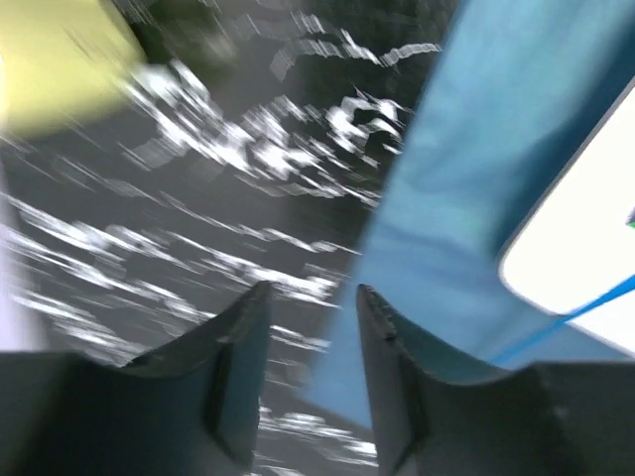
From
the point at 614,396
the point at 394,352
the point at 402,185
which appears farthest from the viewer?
the point at 402,185

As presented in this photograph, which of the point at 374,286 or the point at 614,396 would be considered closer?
the point at 614,396

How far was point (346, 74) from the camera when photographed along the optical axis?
0.233m

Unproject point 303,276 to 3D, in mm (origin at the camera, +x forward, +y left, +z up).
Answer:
(305, 12, -27)

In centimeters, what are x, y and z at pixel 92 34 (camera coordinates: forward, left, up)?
(21.8, 12.9, 11.8)

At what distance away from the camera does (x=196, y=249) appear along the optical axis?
32.3 centimetres

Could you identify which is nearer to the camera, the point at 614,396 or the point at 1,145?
the point at 614,396

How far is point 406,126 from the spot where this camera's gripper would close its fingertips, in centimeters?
13.6

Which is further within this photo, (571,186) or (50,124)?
(50,124)

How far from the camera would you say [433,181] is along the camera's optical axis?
24.4 cm

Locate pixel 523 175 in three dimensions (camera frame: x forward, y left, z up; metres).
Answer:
(0.227, -0.121, 0.039)

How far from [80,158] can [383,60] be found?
25.4 centimetres

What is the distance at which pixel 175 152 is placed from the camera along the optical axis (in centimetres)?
28.9

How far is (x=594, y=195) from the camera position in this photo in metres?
0.206

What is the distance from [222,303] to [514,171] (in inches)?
9.89

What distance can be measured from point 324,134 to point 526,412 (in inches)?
9.16

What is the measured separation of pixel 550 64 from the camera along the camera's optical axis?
20.1 cm

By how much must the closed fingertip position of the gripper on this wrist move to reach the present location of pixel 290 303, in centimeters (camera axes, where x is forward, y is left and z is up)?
(17.2, 2.2, -3.2)

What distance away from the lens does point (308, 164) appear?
0.264m

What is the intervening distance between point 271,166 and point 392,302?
134mm

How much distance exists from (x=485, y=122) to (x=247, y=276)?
0.208m

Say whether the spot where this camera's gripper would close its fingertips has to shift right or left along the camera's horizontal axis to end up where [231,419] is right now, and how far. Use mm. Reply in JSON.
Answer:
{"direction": "left", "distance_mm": 17}

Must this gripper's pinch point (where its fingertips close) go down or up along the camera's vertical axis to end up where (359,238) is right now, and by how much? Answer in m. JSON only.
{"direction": "up", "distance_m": 0.022}

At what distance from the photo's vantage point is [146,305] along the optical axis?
37.2 centimetres

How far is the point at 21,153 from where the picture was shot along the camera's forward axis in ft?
1.087

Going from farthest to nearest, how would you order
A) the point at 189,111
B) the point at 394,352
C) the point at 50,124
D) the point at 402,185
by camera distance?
1. the point at 50,124
2. the point at 189,111
3. the point at 402,185
4. the point at 394,352

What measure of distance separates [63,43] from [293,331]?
0.252 metres
